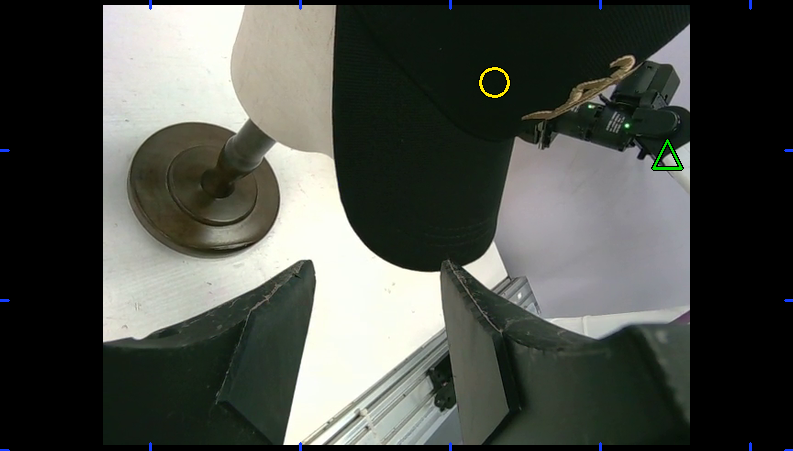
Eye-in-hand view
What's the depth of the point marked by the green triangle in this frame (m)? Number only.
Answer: 0.445
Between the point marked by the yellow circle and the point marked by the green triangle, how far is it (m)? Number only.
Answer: 0.440
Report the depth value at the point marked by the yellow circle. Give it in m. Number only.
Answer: 0.134
